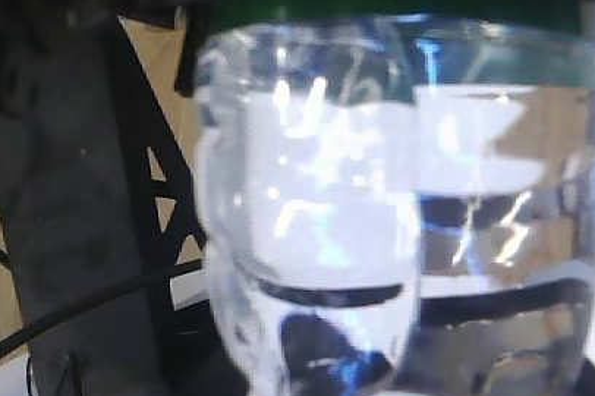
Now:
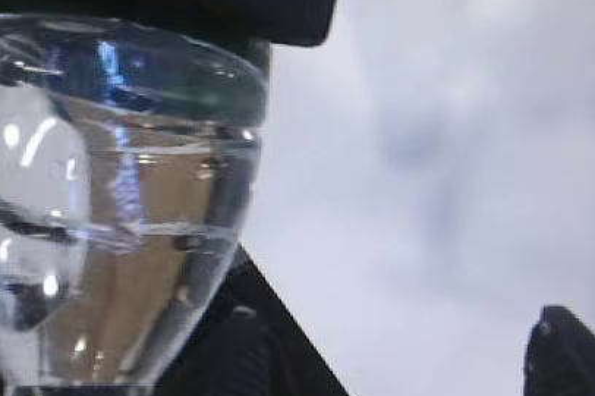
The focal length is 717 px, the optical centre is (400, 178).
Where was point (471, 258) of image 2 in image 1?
out of view
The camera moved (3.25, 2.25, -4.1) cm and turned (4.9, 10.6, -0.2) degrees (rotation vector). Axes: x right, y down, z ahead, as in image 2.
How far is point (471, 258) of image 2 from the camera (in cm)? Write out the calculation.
Same point in image 1: out of view, so can't triangulate
Depth ≈ 36.7 cm
